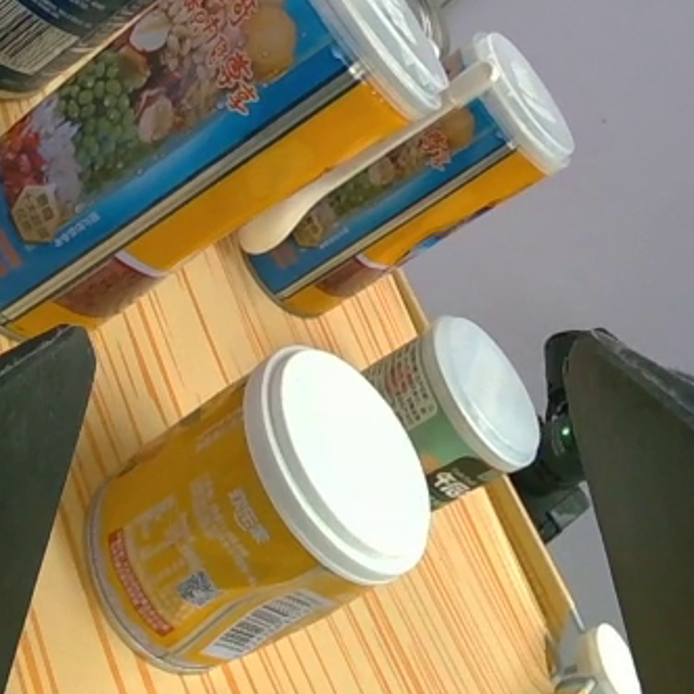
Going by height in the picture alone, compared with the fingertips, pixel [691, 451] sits lower.
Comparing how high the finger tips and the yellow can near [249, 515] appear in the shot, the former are higher.
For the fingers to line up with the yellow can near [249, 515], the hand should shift 1.7 centimeters left.
